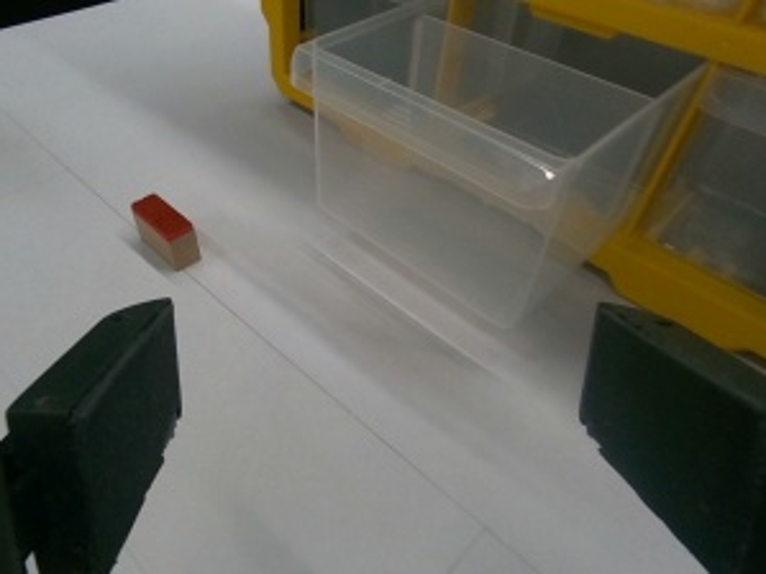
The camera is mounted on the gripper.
How long is the small red stamp block located at (165, 229) in actual size? Reply in plain English.

I'd put the small red stamp block located at (165, 229) at 42 millimeters.

From where this photo was taken, how far away is the small red stamp block located at (165, 229)? Reply in plain English.

Somewhere near 266 millimeters.

